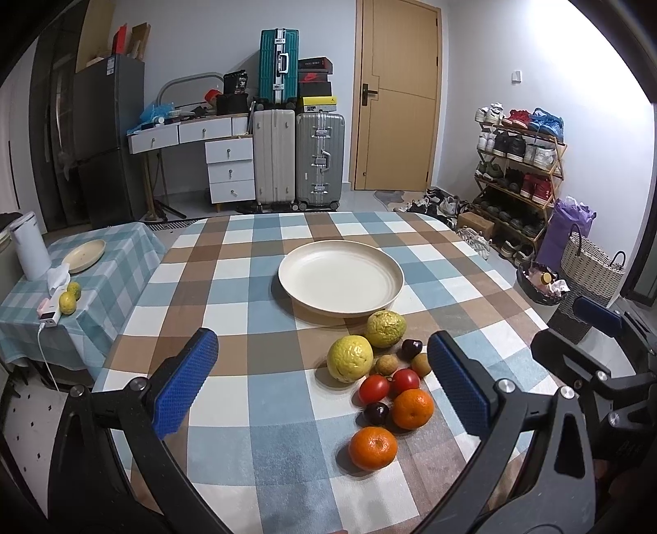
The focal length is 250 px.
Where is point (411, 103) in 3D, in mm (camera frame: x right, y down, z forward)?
(896, -1533, 2073)

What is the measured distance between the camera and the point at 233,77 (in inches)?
53.20

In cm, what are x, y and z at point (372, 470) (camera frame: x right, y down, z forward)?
(4.3, 18.2, 15.5)

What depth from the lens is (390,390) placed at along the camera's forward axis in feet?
0.79

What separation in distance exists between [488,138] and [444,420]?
1.85 m

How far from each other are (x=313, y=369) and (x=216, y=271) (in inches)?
10.21

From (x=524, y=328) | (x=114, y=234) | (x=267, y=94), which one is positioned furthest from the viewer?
(x=267, y=94)

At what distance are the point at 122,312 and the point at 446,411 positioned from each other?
82.3 cm

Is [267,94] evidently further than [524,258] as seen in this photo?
Yes

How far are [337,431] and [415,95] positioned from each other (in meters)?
2.72

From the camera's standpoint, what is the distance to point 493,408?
0.177ft

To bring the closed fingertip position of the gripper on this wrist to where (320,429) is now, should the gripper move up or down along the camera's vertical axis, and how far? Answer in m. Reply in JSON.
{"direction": "down", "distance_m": 0.132}

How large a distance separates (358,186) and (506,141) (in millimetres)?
1529

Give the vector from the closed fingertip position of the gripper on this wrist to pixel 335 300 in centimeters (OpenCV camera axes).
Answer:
(2.0, 2.9, 23.9)

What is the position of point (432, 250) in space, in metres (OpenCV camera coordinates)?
(0.242, -0.015, 0.518)

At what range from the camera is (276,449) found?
0.18 m

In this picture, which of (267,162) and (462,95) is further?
(462,95)

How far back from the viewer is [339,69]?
5.899 feet

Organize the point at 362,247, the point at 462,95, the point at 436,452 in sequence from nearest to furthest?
the point at 436,452 < the point at 362,247 < the point at 462,95

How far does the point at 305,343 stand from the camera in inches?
11.89

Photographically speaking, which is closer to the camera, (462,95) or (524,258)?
(524,258)

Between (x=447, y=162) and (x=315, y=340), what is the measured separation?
2648 mm

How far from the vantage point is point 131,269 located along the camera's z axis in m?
0.68

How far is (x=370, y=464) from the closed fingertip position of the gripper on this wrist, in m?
0.14

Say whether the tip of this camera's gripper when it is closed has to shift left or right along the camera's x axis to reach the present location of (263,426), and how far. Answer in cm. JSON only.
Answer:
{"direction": "left", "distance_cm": 5.7}

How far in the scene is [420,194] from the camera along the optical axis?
2.54m

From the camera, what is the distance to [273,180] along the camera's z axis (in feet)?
5.80
